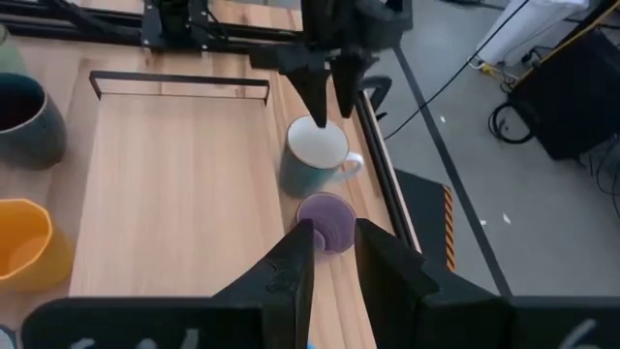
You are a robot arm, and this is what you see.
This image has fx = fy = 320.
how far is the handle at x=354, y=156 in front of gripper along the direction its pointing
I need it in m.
0.368 m in the pointing direction.
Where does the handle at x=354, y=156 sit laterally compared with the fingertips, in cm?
For the handle at x=354, y=156: 5.9 cm to the right.
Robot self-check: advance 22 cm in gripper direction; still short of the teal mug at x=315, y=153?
yes
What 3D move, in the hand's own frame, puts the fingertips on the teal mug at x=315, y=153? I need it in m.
The TCP reaches the teal mug at x=315, y=153 after a tool-frame translation of 0.001 m to the left, 0.074 m down and 0.339 m forward.
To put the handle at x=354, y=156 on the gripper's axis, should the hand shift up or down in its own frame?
In the gripper's frame, the vertical direction toward the handle at x=354, y=156 is down.
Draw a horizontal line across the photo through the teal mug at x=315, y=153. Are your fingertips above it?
No.
